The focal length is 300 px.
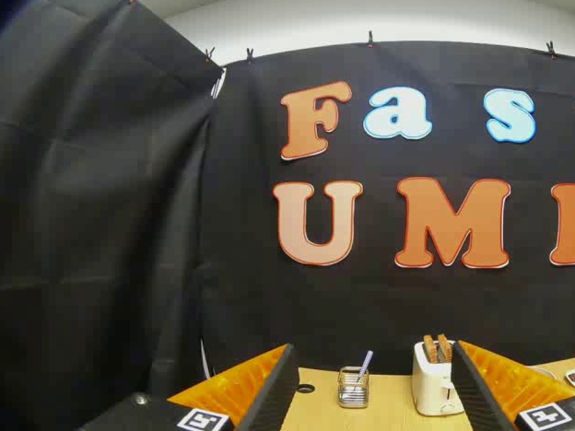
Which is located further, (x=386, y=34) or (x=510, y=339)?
(x=386, y=34)

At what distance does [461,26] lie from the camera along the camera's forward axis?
0.980 meters

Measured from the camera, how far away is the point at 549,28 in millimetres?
809

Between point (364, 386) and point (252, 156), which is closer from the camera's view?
point (364, 386)

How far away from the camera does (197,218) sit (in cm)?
108.8

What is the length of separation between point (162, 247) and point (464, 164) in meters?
1.027

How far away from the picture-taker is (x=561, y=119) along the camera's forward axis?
27.43 inches

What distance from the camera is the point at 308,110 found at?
104.7 centimetres

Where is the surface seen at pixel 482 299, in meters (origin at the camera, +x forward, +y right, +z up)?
(0.724, 0.560, -0.294)

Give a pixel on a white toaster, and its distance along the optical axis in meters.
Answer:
(434, 382), 0.475 meters

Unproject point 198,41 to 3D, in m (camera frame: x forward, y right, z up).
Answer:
(1.495, -0.633, 1.172)

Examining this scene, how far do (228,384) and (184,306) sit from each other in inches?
36.85

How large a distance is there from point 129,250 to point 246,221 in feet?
1.384

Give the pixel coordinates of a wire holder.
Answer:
(354, 388)

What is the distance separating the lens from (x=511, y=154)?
75.4 cm

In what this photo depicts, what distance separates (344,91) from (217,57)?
85.2cm

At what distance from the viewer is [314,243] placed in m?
0.946

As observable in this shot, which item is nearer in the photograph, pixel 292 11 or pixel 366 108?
pixel 366 108

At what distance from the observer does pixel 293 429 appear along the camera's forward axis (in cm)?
49.4
